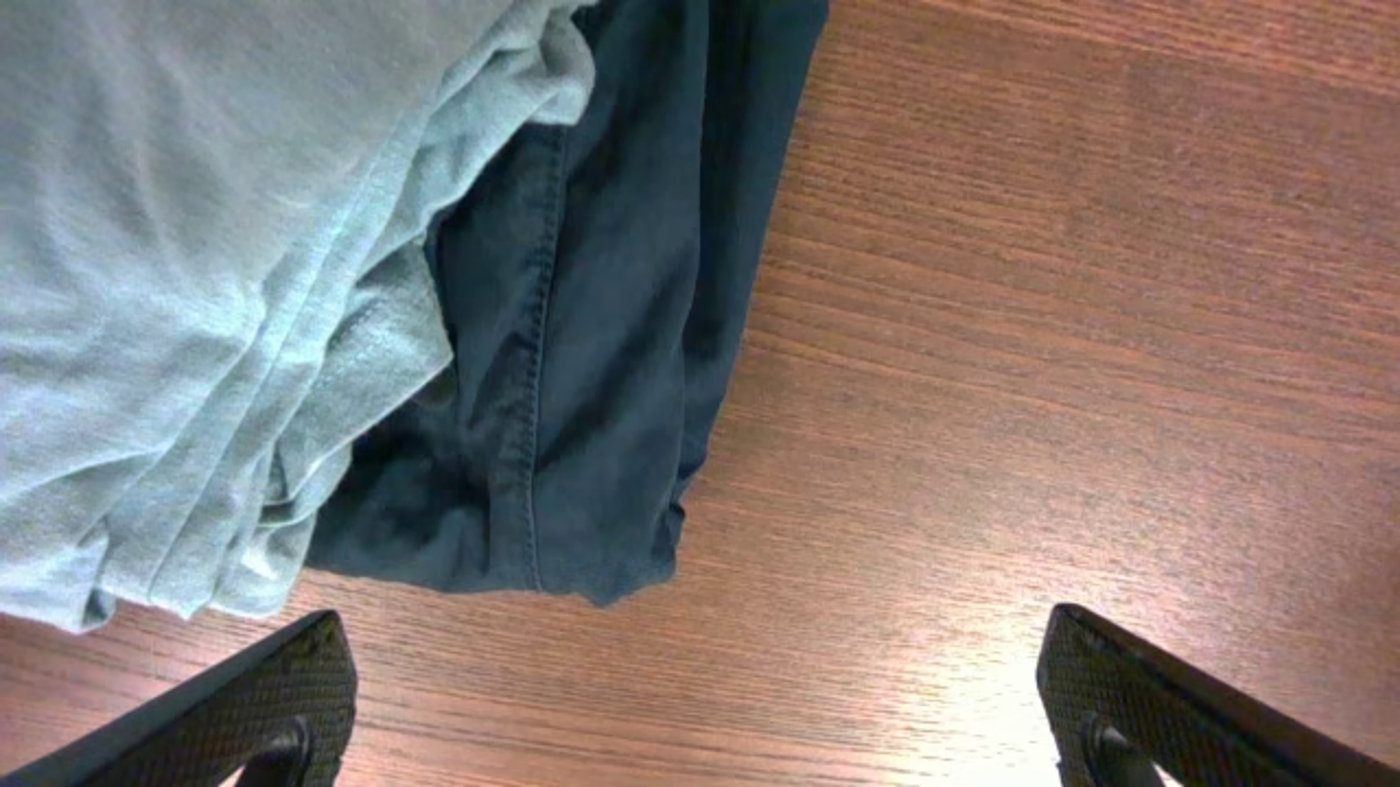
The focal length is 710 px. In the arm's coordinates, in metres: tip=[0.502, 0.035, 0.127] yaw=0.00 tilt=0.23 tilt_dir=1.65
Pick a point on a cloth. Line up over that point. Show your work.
Cloth: pixel (246, 138)
Where the gripper would land: (706, 425)
Offset right in the image ≈ -0.078 m
Offset up in the image ≈ 0.069 m
Image right, in the arm's axes = (cos(yaw), sin(yaw)) = (cos(0.00), sin(0.00)) = (1.000, 0.000)
Image up, in the arm's axes = (-sin(yaw), cos(yaw)) = (0.000, 1.000)
Move = offset right × image right + offset up × image up = -0.078 × (1.000, 0.000) + 0.069 × (0.000, 1.000) = (-0.078, 0.069) m
New position = tip + move = (0.502, 0.035) + (-0.078, 0.069) = (0.424, 0.104) m
Length of the move = √((-0.078)² + 0.069²) = 0.104 m
Lined up before the move (within 0.02 m)? 0.104 ≥ 0.02, so no
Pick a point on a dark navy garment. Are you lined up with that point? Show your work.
Dark navy garment: pixel (512, 488)
Where the gripper would land: (706, 425)
Offset right in the image ≈ -0.049 m
Offset up in the image ≈ -0.010 m
Image right, in the arm's axes = (cos(yaw), sin(yaw)) = (cos(0.00), sin(0.00)) = (1.000, 0.000)
Image up, in the arm's axes = (-sin(yaw), cos(yaw)) = (0.000, 1.000)
Move = offset right × image right + offset up × image up = -0.049 × (1.000, 0.000) + (-0.010) × (0.000, 1.000) = (-0.049, -0.010) m
New position = tip + move = (0.502, 0.035) + (-0.049, -0.010) = (0.453, 0.025) m
Length of the move = √((-0.049)² + (-0.010)²) = 0.050 m
Lined up (within 0.02 m)? 0.050 ≥ 0.02, so no
